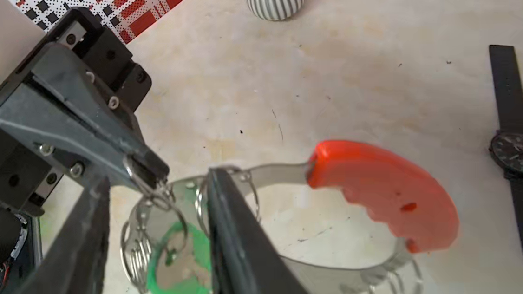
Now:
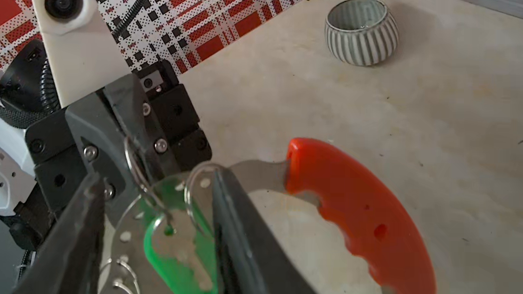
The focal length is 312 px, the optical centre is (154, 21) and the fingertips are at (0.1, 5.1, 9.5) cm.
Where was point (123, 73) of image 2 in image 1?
[37, 40]
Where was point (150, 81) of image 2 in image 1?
[72, 36]
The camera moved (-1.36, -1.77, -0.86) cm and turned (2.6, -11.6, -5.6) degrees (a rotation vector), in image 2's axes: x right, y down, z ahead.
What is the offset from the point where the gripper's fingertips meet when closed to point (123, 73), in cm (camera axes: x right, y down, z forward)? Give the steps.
In image 1: (37, 40)
Lens distortion: small, but non-square pixels can throw off triangulation
Depth by eye ≈ 19.9 cm
Right of the camera ≈ -2.0 cm
Down from the camera ≈ 3.1 cm
From the fingertips = (right, down, depth) - fingertips = (-2.0, 3.1, 19.9) - (0.1, 5.1, 9.5) = (-2.1, -2.0, 10.4) cm
If I closed now, would that point be between the fingertips? no
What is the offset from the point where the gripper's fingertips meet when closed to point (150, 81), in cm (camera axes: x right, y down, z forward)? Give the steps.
In image 1: (72, 36)
Lens distortion: small, but non-square pixels can throw off triangulation
Depth by eye ≈ 21.2 cm
Right of the camera ≈ -0.3 cm
Down from the camera ≈ 3.8 cm
From the fingertips = (right, down, depth) - fingertips = (-0.3, 3.8, 21.2) - (0.1, 5.1, 9.5) = (-0.4, -1.3, 11.7) cm
If I closed now, would that point be between the fingertips? no
